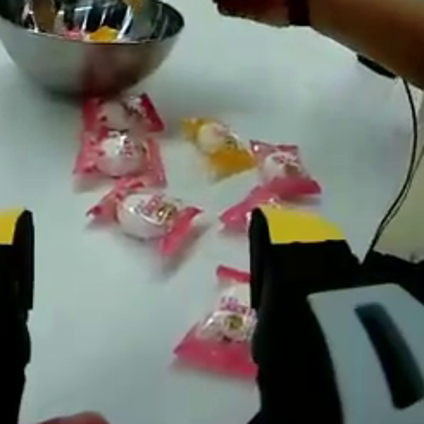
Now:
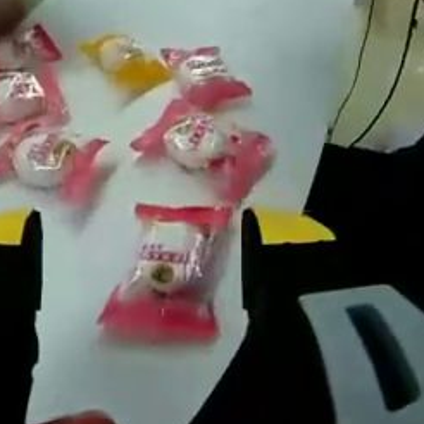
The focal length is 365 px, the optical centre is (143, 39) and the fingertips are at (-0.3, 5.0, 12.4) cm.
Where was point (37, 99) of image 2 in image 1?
[141, 160]
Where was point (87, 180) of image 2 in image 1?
[181, 239]
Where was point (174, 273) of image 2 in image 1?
[243, 322]
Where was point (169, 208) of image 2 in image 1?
[247, 272]
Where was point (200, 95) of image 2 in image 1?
[280, 186]
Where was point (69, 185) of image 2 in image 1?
[166, 241]
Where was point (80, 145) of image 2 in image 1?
[179, 209]
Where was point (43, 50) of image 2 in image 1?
[148, 119]
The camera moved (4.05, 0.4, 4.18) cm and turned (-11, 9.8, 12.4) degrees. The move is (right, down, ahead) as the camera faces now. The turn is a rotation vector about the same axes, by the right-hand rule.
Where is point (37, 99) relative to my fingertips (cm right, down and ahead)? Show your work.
Same point in image 1: (141, 160)
Lens distortion: too large to triangulate
Depth: about 24.0 cm
Right of the camera: about -7.3 cm
Down from the camera: about 4.1 cm
From the fingertips = (right, down, depth) - fingertips = (-7.3, 4.1, 24.0) - (-0.3, 5.0, 12.4) = (-7.0, -0.9, 11.6) cm
Would the fingertips close on that exact spot? no
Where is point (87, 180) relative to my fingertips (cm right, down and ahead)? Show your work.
Same point in image 1: (181, 239)
Lens distortion: too large to triangulate
Depth: about 18.2 cm
Right of the camera: about -3.0 cm
Down from the camera: about 7.5 cm
From the fingertips = (right, down, depth) - fingertips = (-3.0, 7.5, 18.2) - (-0.3, 5.0, 12.4) = (-2.7, 2.5, 5.8) cm
Would the fingertips close on that exact spot? no
